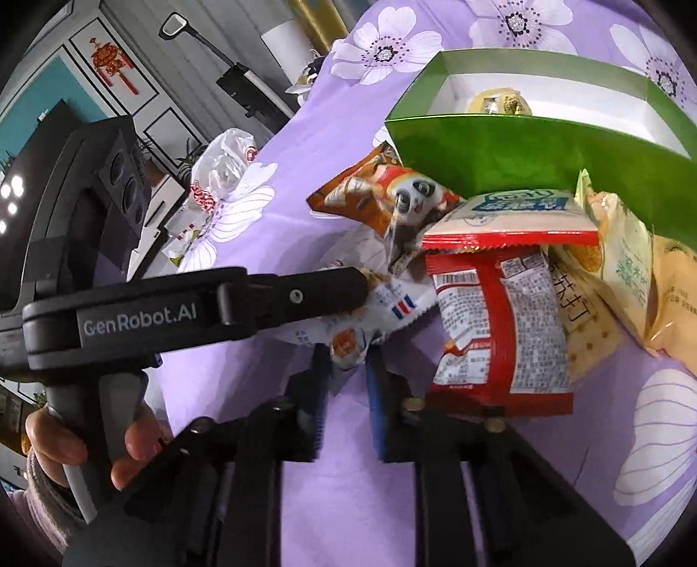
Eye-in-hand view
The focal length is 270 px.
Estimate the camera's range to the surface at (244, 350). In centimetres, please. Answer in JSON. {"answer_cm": 18.1}
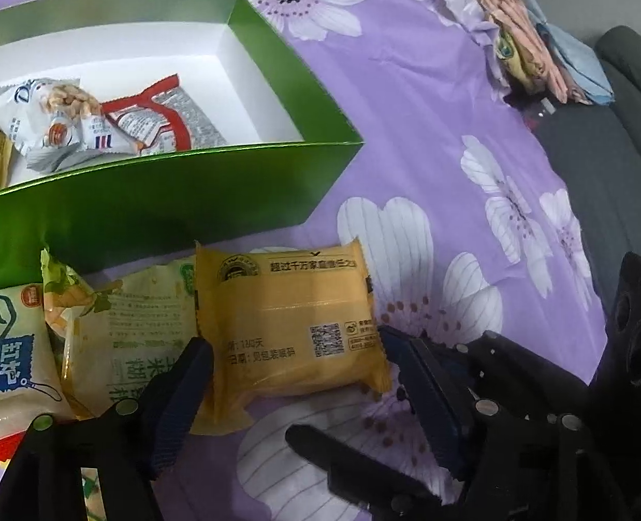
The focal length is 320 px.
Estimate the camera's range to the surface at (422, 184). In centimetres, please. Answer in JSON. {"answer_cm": 27.7}
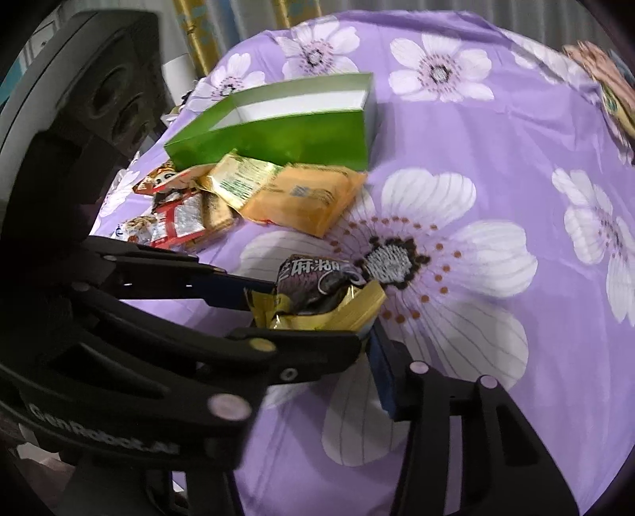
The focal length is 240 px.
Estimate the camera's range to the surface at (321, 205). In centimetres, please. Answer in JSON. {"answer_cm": 17.9}
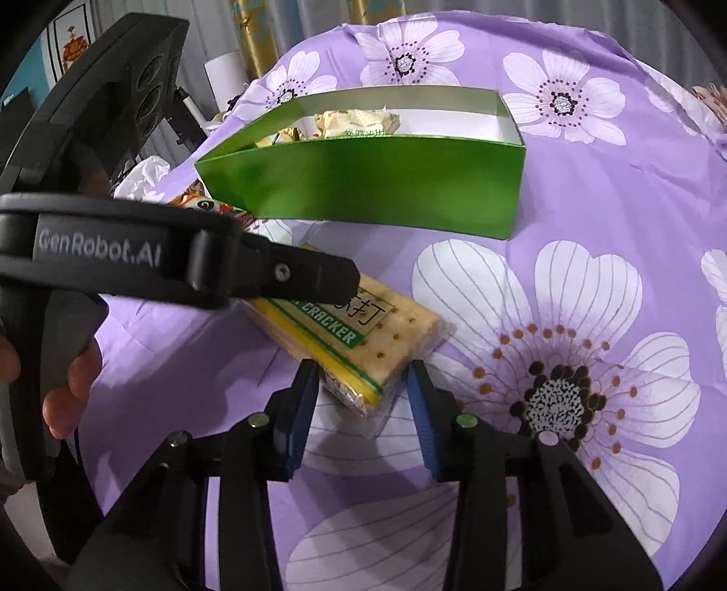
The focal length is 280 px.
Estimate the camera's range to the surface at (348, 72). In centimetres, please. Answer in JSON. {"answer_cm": 44.7}
